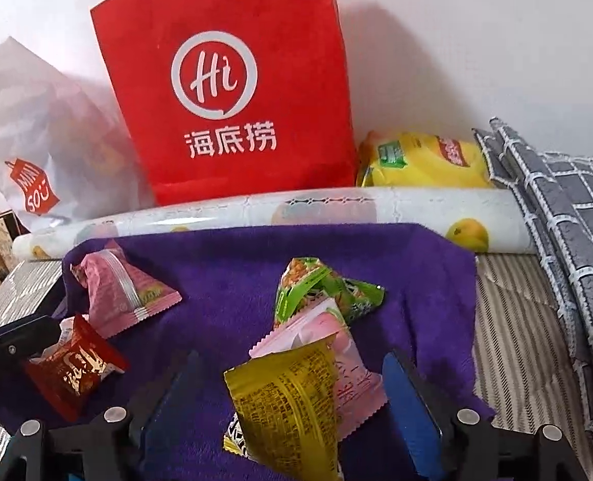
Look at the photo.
the point at [253, 407] camera depth ... 9.5 centimeters
range the point at [243, 323] to the point at [383, 93] ... 30.5 centimeters
shallower of the point at [383, 93] and the point at [483, 255] ... the point at [483, 255]
the point at [243, 323] vs the point at [379, 362] nearer ... the point at [379, 362]
